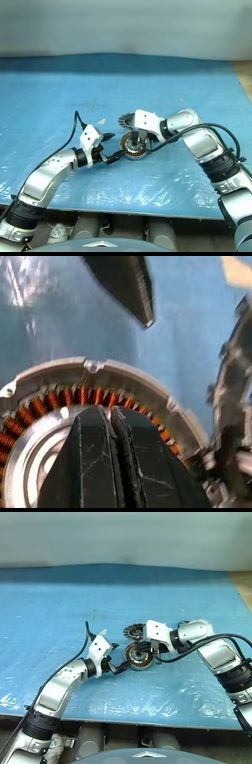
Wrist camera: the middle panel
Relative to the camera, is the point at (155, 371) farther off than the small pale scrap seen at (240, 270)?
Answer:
no
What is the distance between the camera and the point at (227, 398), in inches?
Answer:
around 5.1in
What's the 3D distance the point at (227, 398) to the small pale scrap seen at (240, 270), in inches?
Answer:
around 5.5in
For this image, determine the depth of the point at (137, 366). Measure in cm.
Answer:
around 18.5cm
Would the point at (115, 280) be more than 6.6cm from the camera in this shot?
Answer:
yes
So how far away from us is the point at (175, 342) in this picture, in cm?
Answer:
around 20.0cm
